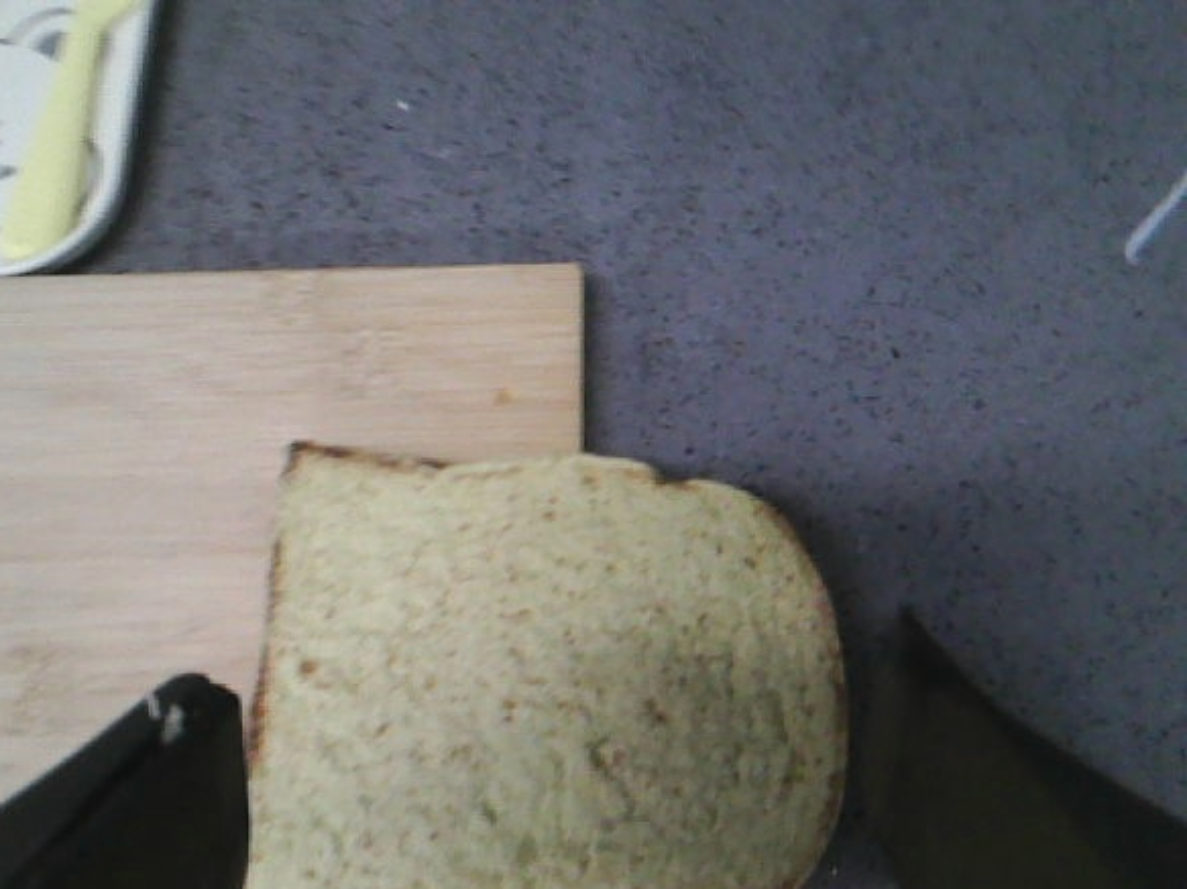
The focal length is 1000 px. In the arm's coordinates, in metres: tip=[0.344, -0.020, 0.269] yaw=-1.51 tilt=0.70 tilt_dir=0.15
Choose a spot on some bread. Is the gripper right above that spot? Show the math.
Bread: pixel (550, 717)
Spot straight below the gripper: (594, 777)
Offset right in the image ~ -0.010 m
Offset up in the image ~ 0.015 m
Image right, in the arm's axes = (cos(yaw), sin(yaw)) = (cos(-1.51), sin(-1.51)) = (0.061, -0.998)
Image up, in the arm's axes = (-sin(yaw), cos(yaw)) = (0.998, 0.061)
Move = offset right * image right + offset up * image up = -0.010 * (0.061, -0.998) + 0.015 * (0.998, 0.061) = (0.014, 0.011) m
New position = tip + move = (0.344, -0.020) + (0.014, 0.011) = (0.358, -0.009) m
Distance to move = sqrt(0.014**2 + 0.011**2) = 0.018 m
Lined up (within 0.02 m)? 0.018 < 0.02, so yes
